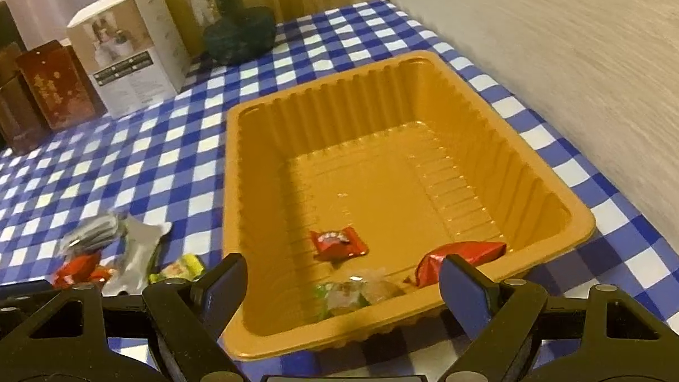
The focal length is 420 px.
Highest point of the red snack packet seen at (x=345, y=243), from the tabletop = 22 mm
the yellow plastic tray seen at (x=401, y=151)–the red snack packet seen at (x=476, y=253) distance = 176 mm
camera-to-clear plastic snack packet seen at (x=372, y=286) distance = 271 mm
